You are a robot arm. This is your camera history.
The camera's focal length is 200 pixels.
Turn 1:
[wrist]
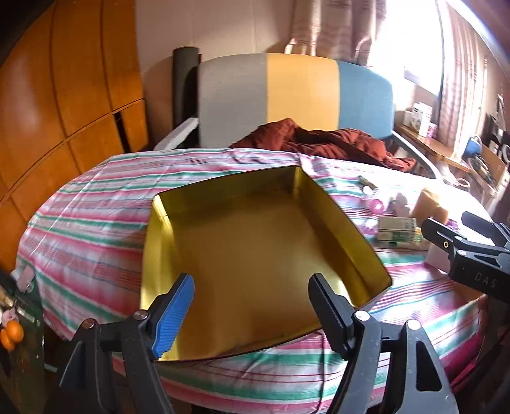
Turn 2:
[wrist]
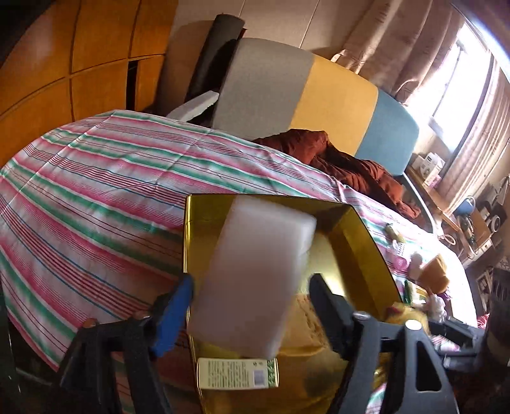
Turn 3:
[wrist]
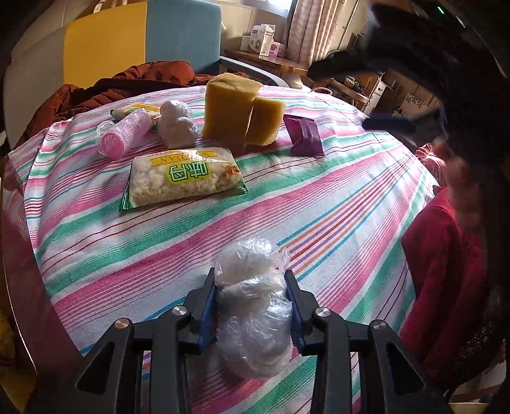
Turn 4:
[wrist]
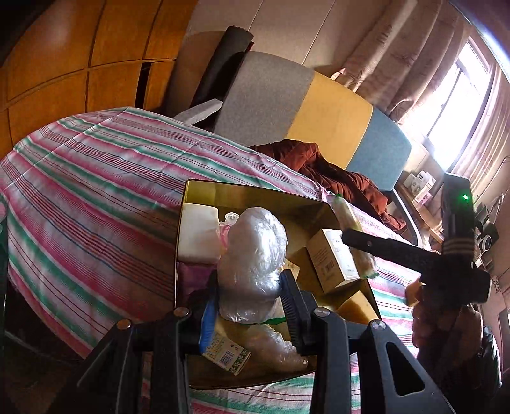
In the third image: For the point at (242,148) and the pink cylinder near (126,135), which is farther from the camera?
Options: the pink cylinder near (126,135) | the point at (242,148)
the point at (242,148)
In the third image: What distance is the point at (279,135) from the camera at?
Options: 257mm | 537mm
257mm
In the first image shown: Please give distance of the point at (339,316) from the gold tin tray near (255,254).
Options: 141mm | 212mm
212mm
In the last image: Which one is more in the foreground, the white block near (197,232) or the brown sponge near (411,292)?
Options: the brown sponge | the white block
the white block
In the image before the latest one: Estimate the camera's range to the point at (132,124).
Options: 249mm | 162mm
162mm
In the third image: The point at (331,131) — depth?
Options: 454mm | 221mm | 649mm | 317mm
317mm
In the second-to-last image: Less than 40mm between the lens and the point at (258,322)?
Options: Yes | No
No
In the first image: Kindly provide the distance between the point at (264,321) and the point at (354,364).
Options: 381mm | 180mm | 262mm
180mm
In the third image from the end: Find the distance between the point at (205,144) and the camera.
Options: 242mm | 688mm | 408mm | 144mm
408mm
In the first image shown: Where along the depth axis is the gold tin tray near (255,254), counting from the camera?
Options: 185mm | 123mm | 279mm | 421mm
279mm
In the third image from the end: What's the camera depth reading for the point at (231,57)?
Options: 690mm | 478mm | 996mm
690mm
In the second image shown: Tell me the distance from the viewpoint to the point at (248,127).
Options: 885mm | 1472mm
885mm
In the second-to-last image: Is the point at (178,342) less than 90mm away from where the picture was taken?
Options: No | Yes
Yes
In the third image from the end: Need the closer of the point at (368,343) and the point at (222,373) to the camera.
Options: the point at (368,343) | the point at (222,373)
the point at (368,343)
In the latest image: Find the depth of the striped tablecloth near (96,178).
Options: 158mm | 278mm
278mm
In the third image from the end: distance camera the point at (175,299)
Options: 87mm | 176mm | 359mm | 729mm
87mm
